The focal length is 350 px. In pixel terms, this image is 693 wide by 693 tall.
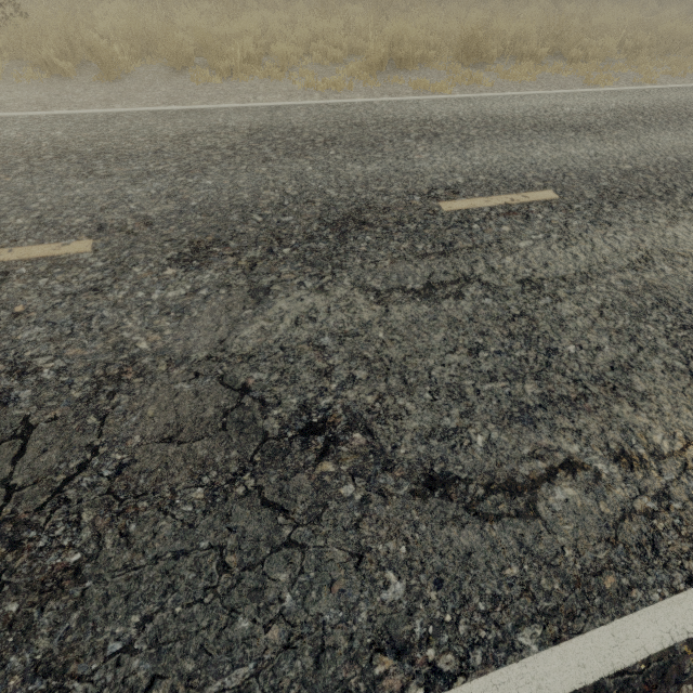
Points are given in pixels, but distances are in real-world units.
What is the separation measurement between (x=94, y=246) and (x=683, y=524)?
483 centimetres

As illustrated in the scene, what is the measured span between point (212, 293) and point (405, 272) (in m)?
1.69

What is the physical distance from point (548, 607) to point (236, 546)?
165cm

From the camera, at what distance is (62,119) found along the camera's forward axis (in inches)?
194

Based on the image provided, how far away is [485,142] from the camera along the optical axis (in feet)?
16.3

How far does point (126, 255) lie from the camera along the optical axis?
3086 mm

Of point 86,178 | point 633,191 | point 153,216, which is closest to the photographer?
point 153,216

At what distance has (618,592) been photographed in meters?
1.84

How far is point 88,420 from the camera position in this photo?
7.14 ft

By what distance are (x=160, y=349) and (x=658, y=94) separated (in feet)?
33.4

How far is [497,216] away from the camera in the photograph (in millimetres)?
3783

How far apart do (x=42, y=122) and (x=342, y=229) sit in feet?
15.7

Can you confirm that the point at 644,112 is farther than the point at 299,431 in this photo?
Yes

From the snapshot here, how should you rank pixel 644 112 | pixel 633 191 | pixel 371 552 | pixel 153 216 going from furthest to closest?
pixel 644 112 > pixel 633 191 > pixel 153 216 > pixel 371 552

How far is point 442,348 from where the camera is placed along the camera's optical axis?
2672 millimetres

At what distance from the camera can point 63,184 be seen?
375cm

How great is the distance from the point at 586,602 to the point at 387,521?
42.9 inches

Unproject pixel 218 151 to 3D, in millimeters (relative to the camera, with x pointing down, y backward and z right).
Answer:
(-2501, -4434, -1642)

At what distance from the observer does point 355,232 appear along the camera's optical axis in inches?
137

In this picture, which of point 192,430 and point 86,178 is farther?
point 86,178

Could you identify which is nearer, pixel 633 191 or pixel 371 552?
pixel 371 552

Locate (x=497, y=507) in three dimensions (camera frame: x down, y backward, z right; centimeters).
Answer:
(95, -204, 89)

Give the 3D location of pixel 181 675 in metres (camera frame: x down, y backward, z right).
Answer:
(1.47, -1.55, -0.74)
